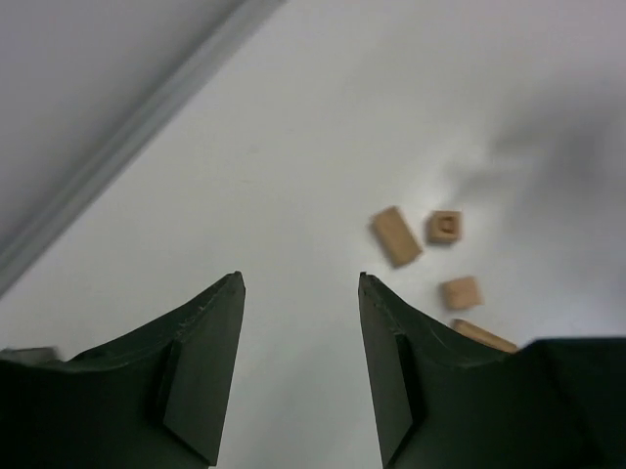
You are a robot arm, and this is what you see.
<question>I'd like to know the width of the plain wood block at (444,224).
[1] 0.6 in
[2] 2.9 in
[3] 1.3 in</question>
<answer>3</answer>
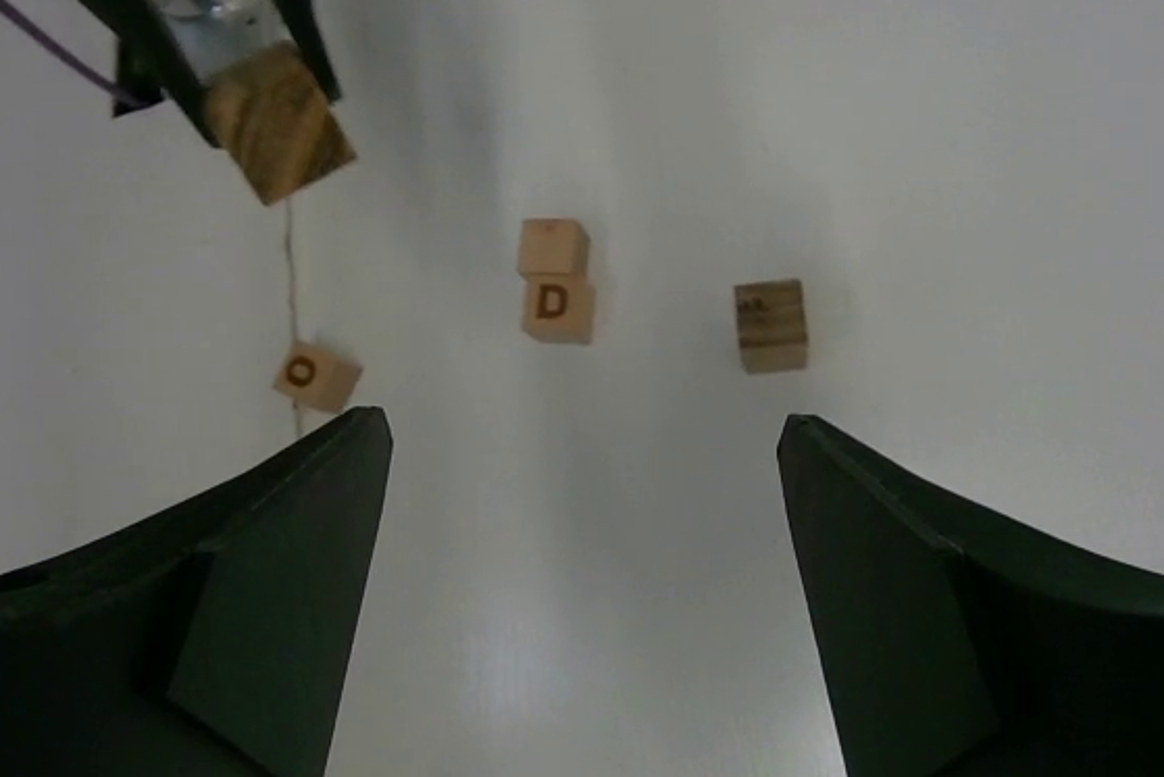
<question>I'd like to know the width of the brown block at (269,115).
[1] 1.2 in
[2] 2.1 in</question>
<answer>1</answer>
